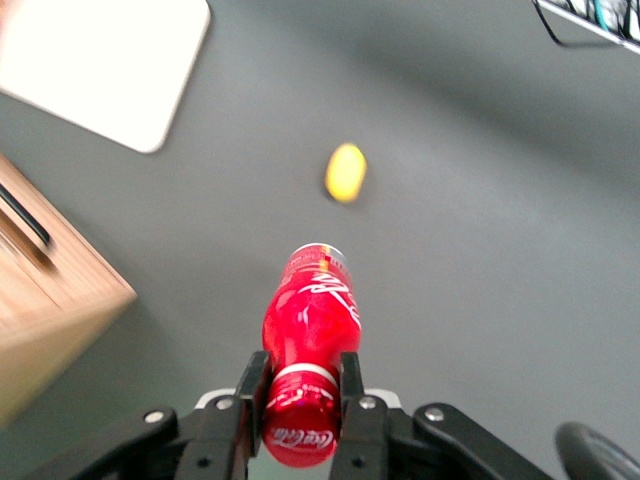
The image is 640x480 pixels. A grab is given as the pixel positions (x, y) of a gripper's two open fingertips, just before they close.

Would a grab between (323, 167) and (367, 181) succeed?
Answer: Yes

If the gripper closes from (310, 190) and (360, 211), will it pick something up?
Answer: No

